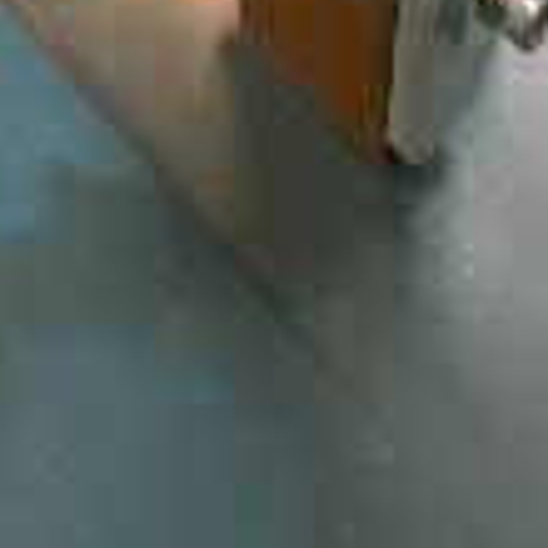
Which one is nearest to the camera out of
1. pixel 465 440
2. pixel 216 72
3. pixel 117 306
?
pixel 117 306

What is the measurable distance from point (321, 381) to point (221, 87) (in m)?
0.056

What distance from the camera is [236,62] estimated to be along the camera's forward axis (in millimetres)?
158

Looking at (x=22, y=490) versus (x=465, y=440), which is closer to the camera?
(x=22, y=490)

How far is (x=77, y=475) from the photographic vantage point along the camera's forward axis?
8.6 centimetres

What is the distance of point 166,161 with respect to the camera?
0.151 metres

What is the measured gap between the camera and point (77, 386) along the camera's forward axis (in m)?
0.095

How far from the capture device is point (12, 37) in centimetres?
14.5

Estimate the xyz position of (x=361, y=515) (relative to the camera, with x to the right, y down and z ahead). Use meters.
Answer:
(0.012, 0.024, 0.108)

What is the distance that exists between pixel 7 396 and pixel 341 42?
0.236 ft

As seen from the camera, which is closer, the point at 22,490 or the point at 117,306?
the point at 22,490

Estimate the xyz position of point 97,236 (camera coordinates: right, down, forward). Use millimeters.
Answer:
(-26, -4, 117)

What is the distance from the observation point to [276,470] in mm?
104

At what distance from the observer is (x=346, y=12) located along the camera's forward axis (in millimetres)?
126

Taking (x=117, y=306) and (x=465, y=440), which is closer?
(x=117, y=306)

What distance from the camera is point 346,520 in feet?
0.345

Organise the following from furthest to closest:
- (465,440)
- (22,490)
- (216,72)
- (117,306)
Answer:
(216,72) > (465,440) > (117,306) > (22,490)

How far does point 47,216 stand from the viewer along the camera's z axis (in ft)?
0.375

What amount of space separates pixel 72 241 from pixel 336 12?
0.051 meters

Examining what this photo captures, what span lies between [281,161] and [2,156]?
0.053 meters

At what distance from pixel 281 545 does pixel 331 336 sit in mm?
46

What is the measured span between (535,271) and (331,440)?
51 mm

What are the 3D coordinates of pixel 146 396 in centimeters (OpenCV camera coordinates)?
(-1.6, 1.1, 10.0)
